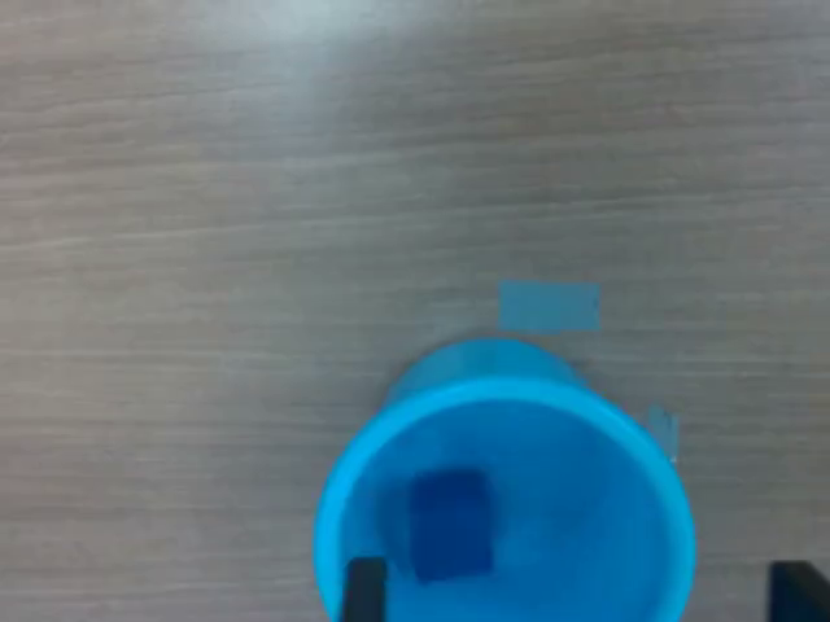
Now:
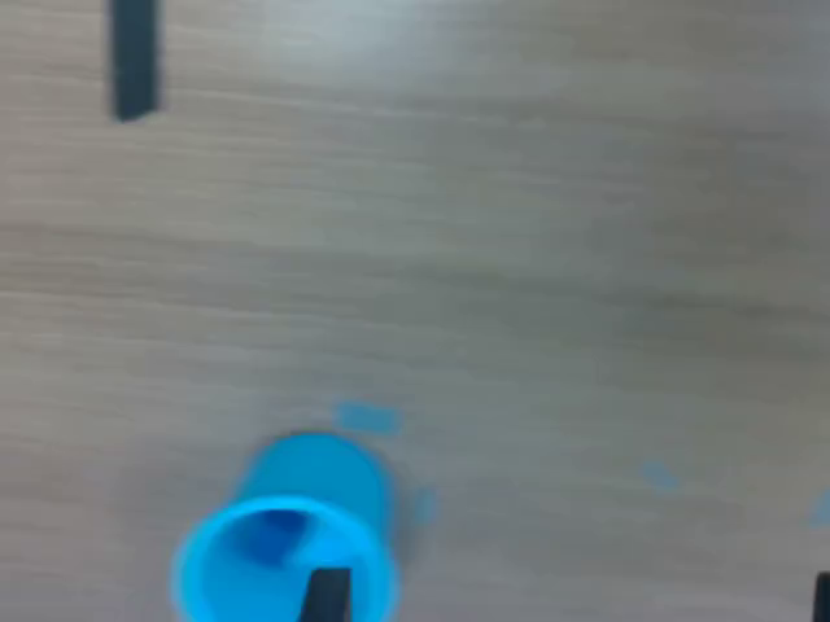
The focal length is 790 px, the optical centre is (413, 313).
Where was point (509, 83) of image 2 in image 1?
out of view
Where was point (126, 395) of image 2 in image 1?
[155, 326]
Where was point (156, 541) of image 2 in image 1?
[216, 570]
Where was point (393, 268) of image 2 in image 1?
[547, 46]
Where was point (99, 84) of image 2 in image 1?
out of view
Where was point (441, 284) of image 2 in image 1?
[625, 61]
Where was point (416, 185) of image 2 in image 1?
out of view
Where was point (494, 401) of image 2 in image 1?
[728, 252]
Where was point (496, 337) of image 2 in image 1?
[721, 140]
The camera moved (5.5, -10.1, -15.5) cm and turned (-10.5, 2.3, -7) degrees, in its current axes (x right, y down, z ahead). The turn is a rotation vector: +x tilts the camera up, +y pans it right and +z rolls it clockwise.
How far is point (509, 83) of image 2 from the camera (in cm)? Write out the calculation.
Match in image 1: out of view, so can't triangulate
Depth: about 35.1 cm
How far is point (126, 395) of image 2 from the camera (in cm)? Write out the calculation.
Match in image 1: (155, 326)
Lens distortion: small
With the camera's turn undone = (155, 326) rotated by (10.5, -2.3, 7) degrees = (124, 145)
Parallax in y = 145 - 395 = -250 px
Pixels from centre = 145 - 313 = -168 px
Depth = (focal length * move down - pixels from centre * move ahead) / parallax = (790 * (-10.1) - (-168) * (-15.5)) / (-250) = (-7979 - 2604) / (-250) = -10583 / (-250) = 42.3 cm
